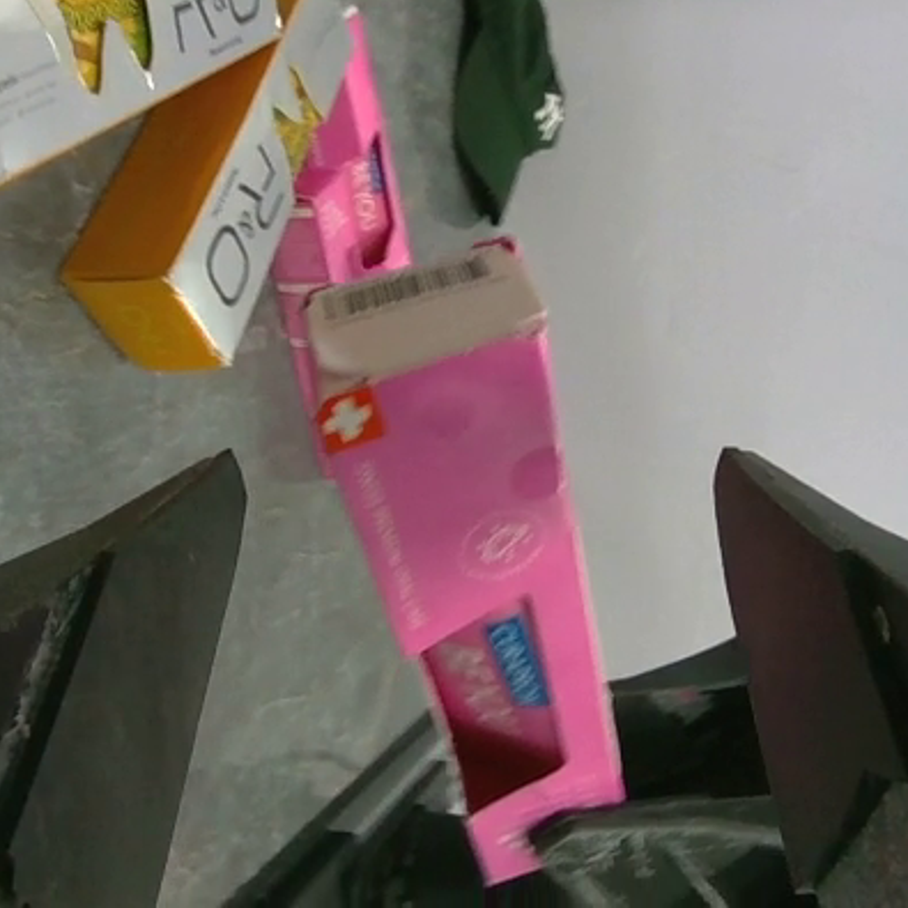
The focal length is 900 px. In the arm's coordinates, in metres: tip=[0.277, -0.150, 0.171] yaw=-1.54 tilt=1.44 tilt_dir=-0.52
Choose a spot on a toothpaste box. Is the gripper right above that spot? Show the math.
Toothpaste box: pixel (168, 258)
Going straight down, the gripper lands at: (476, 472)
Gap right in the picture ~ 0.096 m (measured in the arm's xy plane; from this camera angle, the point appears left of the landing spot)
Gap up in the picture ~ 0.068 m
Picture right, in the arm's axes = (cos(yaw), sin(yaw)) = (cos(-1.54), sin(-1.54)) = (0.031, -1.000)
Picture up, in the arm's axes = (-sin(yaw), cos(yaw)) = (1.000, 0.031)
Move = gap right * picture right + gap up * picture up = 0.096 * (0.031, -1.000) + 0.068 * (1.000, 0.031) = (0.071, -0.094) m
New position = tip + move = (0.277, -0.150) + (0.071, -0.094) = (0.348, -0.244) m
Length of the move = sqrt(0.071**2 + (-0.094)**2) = 0.118 m
Lined up (within 0.02 m)? 0.118 >= 0.02, so no
